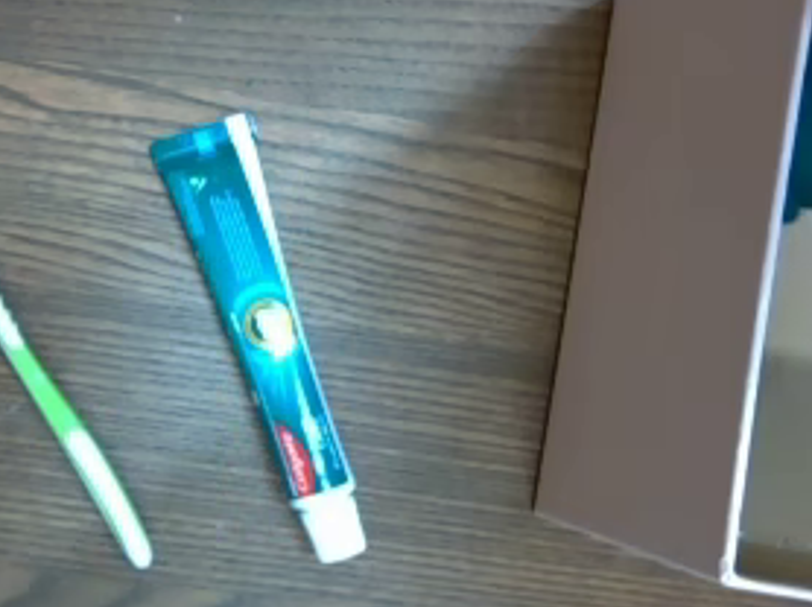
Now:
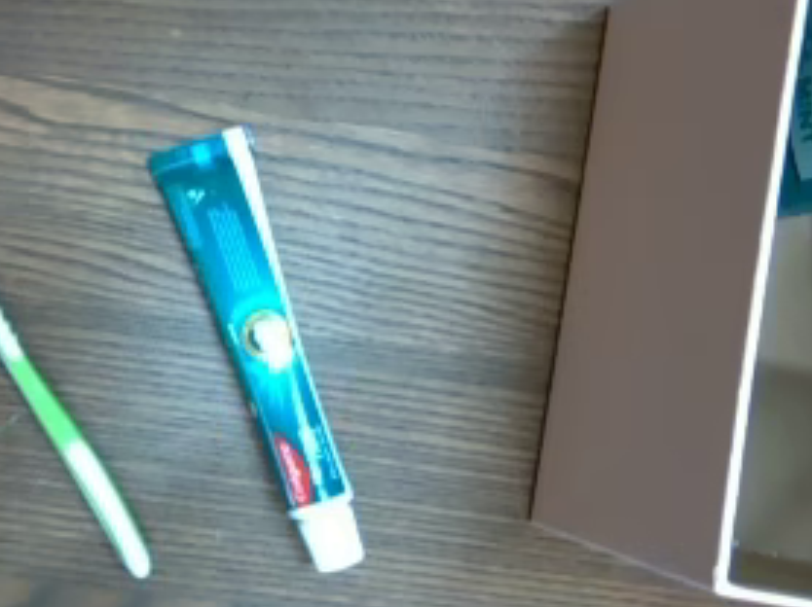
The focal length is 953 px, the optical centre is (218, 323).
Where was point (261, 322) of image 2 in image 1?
[263, 311]
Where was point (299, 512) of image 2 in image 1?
[301, 502]
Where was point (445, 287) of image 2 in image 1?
[447, 276]
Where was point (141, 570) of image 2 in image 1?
[143, 560]
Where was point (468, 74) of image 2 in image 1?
[473, 61]
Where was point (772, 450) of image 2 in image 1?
[777, 441]
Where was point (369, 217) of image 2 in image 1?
[372, 205]
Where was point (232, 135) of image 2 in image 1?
[234, 122]
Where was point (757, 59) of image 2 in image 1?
[767, 45]
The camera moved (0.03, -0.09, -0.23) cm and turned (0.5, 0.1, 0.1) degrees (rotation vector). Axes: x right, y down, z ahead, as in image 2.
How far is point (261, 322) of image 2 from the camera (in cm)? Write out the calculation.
Same point in image 1: (263, 311)
Lens distortion: small
Corrected for the turn = (263, 311) rotated by (-0.5, -0.1, -0.1) degrees = (261, 319)
Parallax in y = 319 - 322 = -3 px, too small to triangulate
Depth by eye ≈ 29.8 cm
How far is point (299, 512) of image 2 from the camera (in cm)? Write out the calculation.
Same point in image 1: (301, 502)
Lens distortion: small
Corrected for the turn = (301, 502) rotated by (-0.5, -0.1, -0.1) degrees = (300, 510)
Parallax in y = 510 - 512 = -2 px, too small to triangulate
Depth by eye ≈ 29.6 cm
